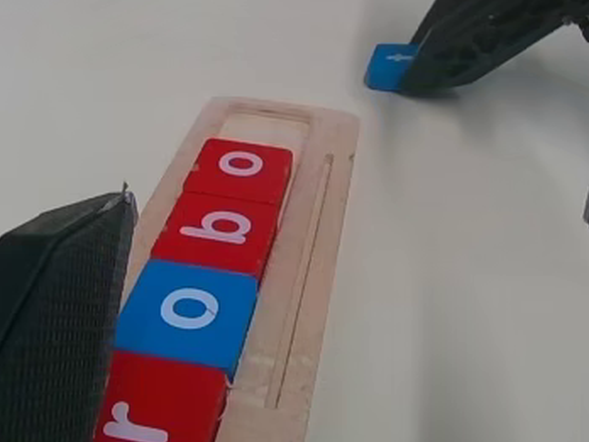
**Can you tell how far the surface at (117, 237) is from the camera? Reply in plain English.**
The depth at the surface at (117, 237) is 99 millimetres.

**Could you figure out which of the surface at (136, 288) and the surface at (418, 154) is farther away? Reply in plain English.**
Comparing the surface at (418, 154) and the surface at (136, 288), the more distant object is the surface at (418, 154).

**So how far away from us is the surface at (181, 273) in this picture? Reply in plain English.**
Relative to the camera, the surface at (181, 273) sits at a depth of 181 millimetres.

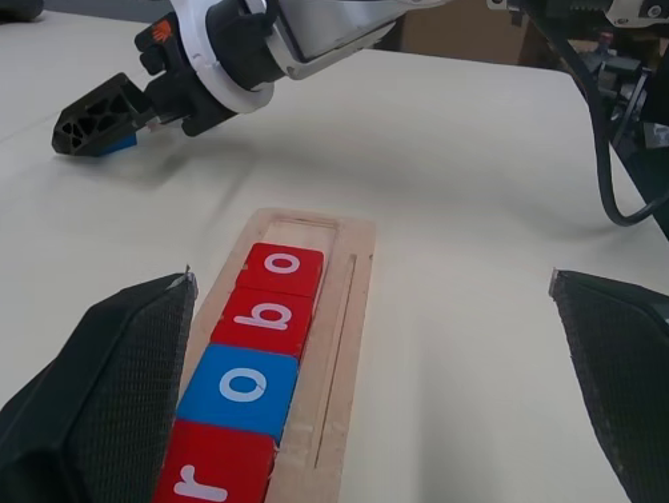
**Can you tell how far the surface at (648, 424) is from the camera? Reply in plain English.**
The depth at the surface at (648, 424) is 75 millimetres.

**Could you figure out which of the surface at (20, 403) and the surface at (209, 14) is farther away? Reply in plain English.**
Comparing the surface at (209, 14) and the surface at (20, 403), the more distant object is the surface at (209, 14).

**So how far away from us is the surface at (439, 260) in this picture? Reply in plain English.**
Relative to the camera, the surface at (439, 260) sits at a depth of 244 millimetres.

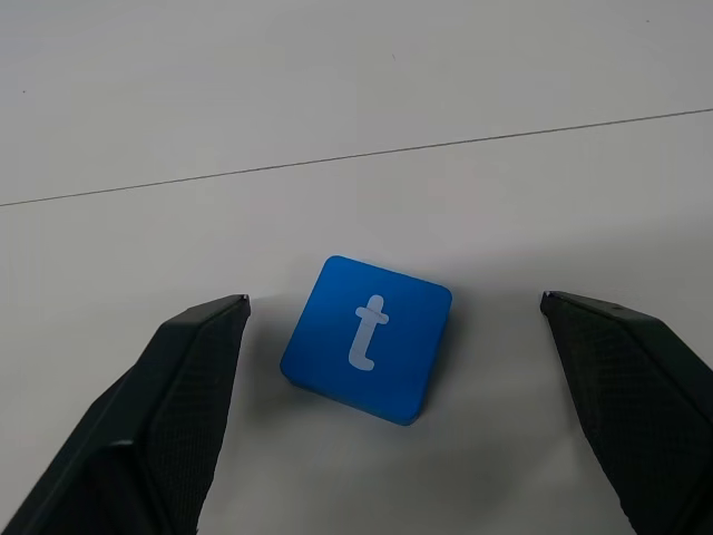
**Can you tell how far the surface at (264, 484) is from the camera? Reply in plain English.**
The depth at the surface at (264, 484) is 93 millimetres.

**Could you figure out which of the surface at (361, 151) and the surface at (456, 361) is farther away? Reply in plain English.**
Comparing the surface at (456, 361) and the surface at (361, 151), the more distant object is the surface at (361, 151).

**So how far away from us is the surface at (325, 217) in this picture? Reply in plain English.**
Relative to the camera, the surface at (325, 217) sits at a depth of 129 millimetres.

